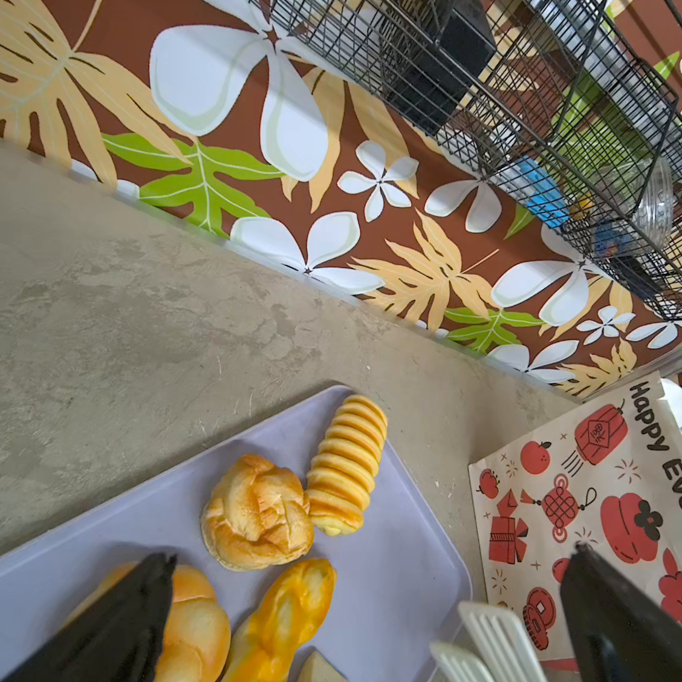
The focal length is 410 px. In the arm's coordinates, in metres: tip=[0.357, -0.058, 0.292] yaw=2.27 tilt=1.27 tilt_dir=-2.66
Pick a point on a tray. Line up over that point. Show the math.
Tray: pixel (402, 577)
Spot straight below the gripper: (133, 680)
Gap right in the image ≈ 0.223 m
Gap up in the image ≈ 0.088 m
Image right, in the arm's axes = (cos(yaw), sin(yaw)) = (cos(2.27), sin(2.27)) = (-0.644, 0.765)
Image up, in the arm's axes = (-sin(yaw), cos(yaw)) = (-0.765, -0.644)
Move = gap right × image right + gap up × image up = 0.223 × (-0.644, 0.765) + 0.088 × (-0.765, -0.644) = (-0.211, 0.114) m
Goal = tip + move = (0.357, -0.058) + (-0.211, 0.114) = (0.146, 0.056) m
Length of the move = √((-0.211)² + 0.114²) = 0.240 m
Already lined up (within 0.02 m)? 0.240 ≥ 0.02, so no
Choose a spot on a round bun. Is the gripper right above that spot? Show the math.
Round bun: pixel (254, 522)
Spot straight below the gripper: (133, 680)
Gap right in the image ≈ 0.044 m
Gap up in the image ≈ 0.090 m
Image right, in the arm's axes = (cos(yaw), sin(yaw)) = (cos(2.27), sin(2.27)) = (-0.644, 0.765)
Image up, in the arm's axes = (-sin(yaw), cos(yaw)) = (-0.765, -0.644)
Move = gap right × image right + gap up × image up = 0.044 × (-0.644, 0.765) + 0.090 × (-0.765, -0.644) = (-0.097, -0.024) m
Goal = tip + move = (0.357, -0.058) + (-0.097, -0.024) = (0.260, -0.082) m
Length of the move = √((-0.097)² + (-0.024)²) = 0.100 m
Lined up (within 0.02 m)? 0.100 ≥ 0.02, so no
